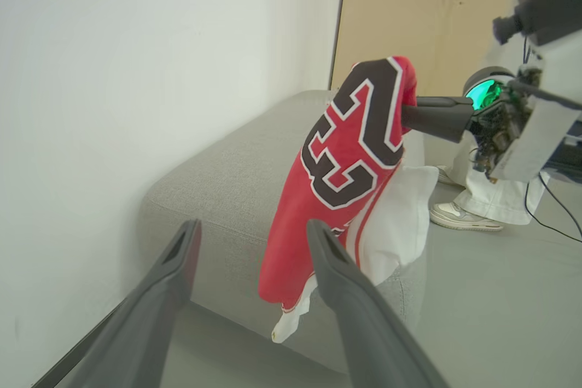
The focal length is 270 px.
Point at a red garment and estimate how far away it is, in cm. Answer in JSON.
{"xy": [348, 159], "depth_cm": 17.8}
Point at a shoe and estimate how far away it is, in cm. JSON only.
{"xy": [450, 216], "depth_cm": 95.6}
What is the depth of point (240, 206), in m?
0.470
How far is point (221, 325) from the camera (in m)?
0.650
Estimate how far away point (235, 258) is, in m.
0.448
